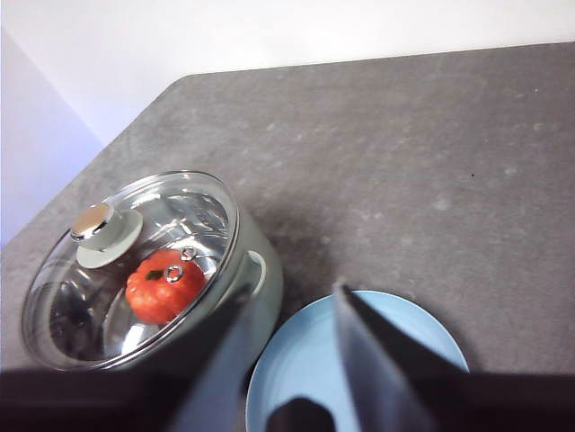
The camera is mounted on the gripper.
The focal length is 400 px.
Question: how far is it the orange pumpkin seen at column 163, row 284 to the plate seen at column 305, row 363
Answer: 6.5 inches.

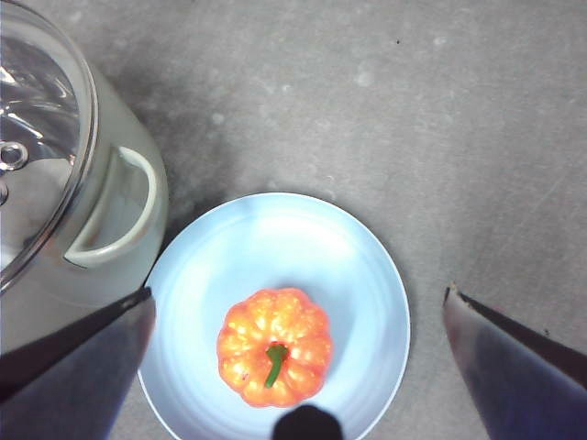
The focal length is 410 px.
Question: how far is it the surface at column 183, row 117 to the pumpkin seen at column 275, row 346
Answer: 9.5 inches.

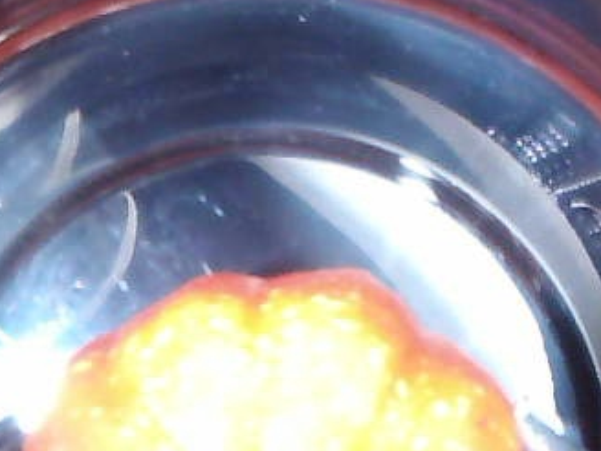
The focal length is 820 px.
Question: how far is it the orange-red pumpkin seen at column 273, row 442 to the shiny inner pot seen at column 255, row 110
Answer: 3.6 inches.

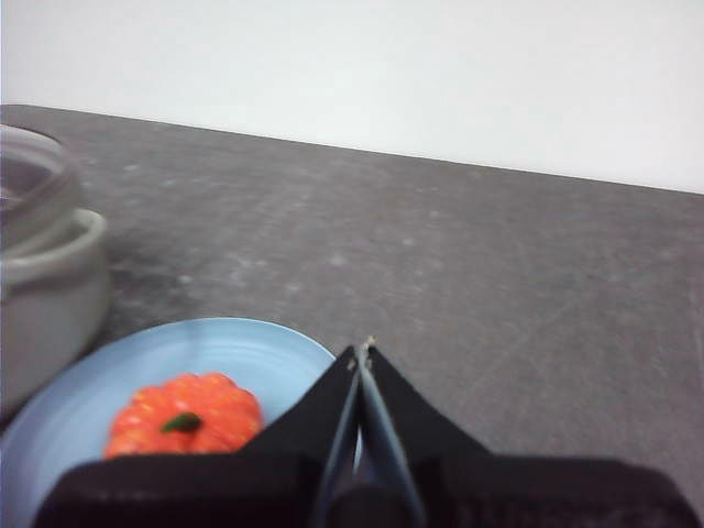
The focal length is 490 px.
Question: how far is it the plate seen at column 166, row 356 to the steamer seen at column 44, row 298
Answer: 3.8 inches.

